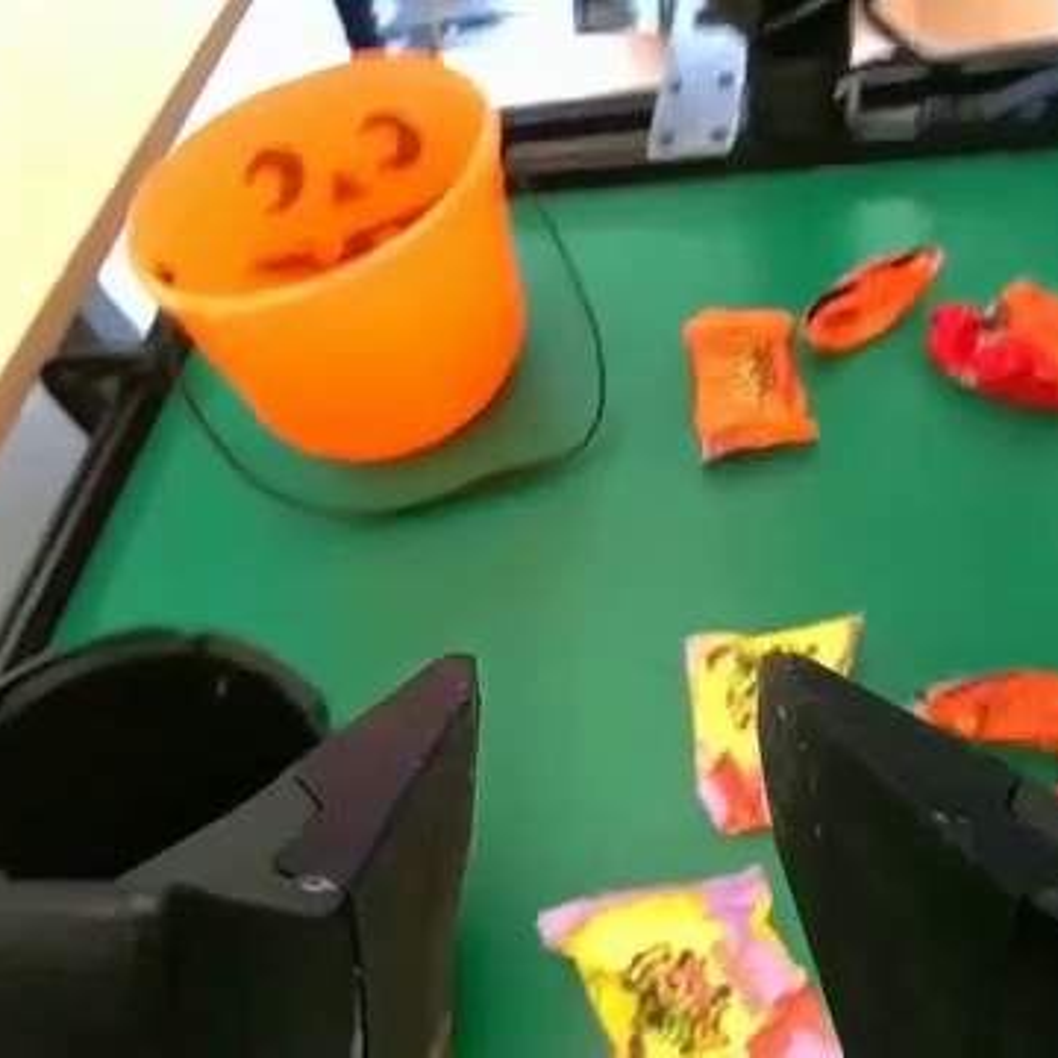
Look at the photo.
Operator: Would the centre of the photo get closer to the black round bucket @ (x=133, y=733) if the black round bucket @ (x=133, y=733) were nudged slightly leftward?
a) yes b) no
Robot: b) no
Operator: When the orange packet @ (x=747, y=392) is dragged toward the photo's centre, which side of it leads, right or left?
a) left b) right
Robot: a) left
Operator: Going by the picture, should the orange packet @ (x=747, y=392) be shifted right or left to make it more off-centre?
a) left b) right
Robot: b) right
